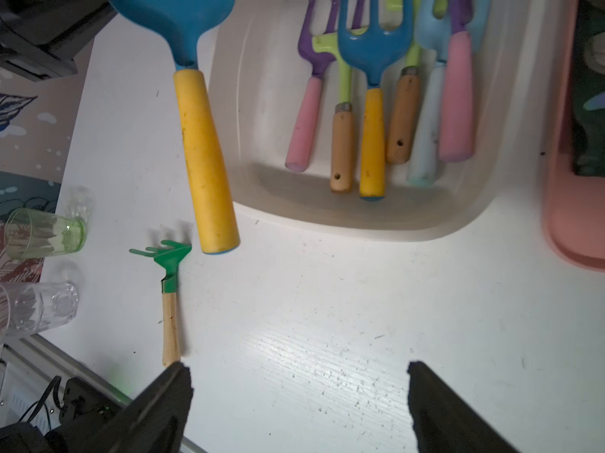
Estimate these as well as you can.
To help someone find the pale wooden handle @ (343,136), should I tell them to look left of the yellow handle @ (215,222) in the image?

No

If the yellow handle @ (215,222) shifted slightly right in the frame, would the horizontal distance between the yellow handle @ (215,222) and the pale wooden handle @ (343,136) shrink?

Yes

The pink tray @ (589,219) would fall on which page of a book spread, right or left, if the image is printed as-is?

Right

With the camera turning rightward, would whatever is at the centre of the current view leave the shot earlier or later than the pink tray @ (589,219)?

Earlier

